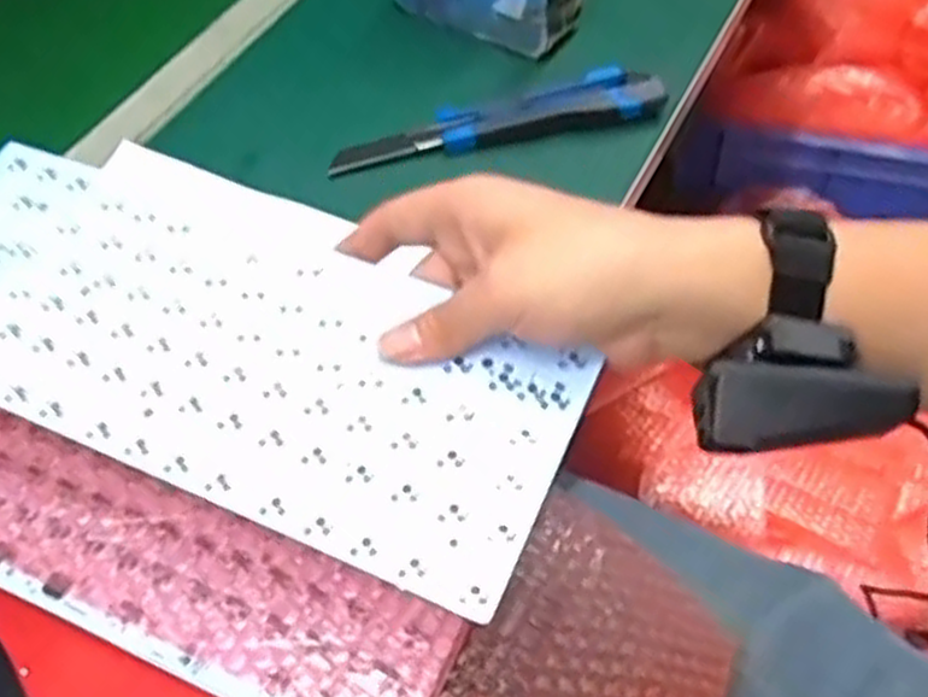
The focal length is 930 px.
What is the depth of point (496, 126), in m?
0.57
